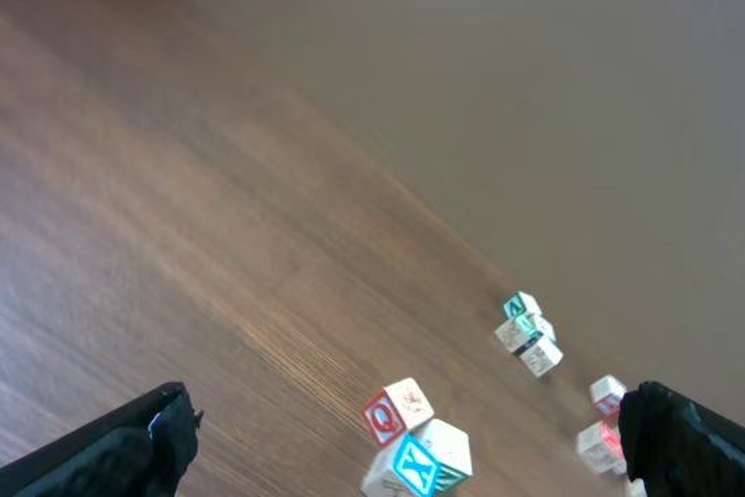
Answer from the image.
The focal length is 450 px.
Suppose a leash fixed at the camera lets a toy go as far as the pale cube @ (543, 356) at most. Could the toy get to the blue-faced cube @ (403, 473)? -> yes
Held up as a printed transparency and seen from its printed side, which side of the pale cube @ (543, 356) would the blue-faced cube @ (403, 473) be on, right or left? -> left
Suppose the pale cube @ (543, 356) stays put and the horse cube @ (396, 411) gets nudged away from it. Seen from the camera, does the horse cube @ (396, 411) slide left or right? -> left
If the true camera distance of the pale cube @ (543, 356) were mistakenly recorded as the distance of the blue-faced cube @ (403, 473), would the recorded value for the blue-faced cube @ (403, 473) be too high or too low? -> too high
